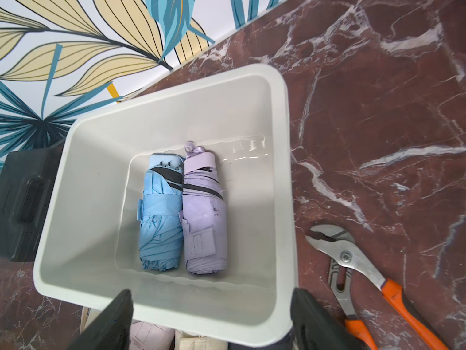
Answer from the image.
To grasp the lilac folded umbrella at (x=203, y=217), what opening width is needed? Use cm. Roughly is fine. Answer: 6cm.
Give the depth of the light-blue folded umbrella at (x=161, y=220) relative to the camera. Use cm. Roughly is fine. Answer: 30cm.
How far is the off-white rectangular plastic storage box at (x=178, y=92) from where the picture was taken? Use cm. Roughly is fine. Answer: 23cm.
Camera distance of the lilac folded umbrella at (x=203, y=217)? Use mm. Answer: 283mm.
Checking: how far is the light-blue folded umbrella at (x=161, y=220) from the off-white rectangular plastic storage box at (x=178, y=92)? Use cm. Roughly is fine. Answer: 17cm.
